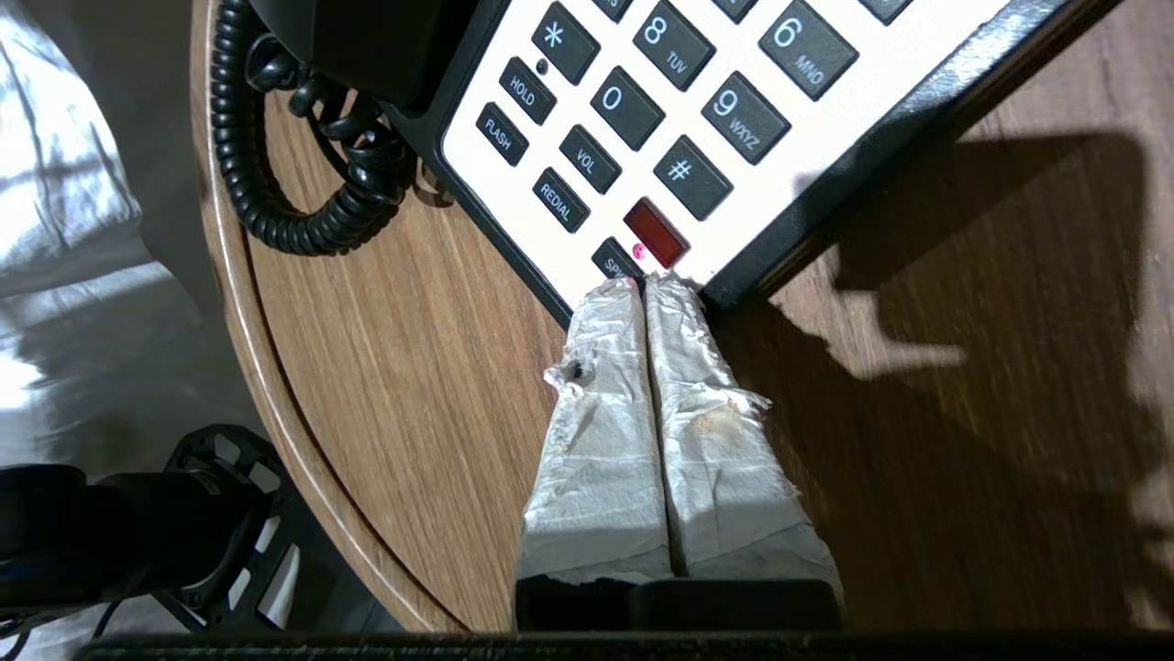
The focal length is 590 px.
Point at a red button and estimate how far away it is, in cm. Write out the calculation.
Position in the image: (646, 221)
Opposite edges: (633, 207), (678, 259)
Apparent span = sqrt((678 - 633)**2 + (259 - 207)**2) = 69 px
Physical span ~ 1.5 cm
Depth = focal length * physical span / apparent span = 590 * 1.5 / 69 = 12.8 cm
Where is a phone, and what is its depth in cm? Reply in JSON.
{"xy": [649, 136], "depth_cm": 12.2}
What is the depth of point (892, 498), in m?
0.150
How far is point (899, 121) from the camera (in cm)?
9.7
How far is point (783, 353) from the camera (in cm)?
15.6
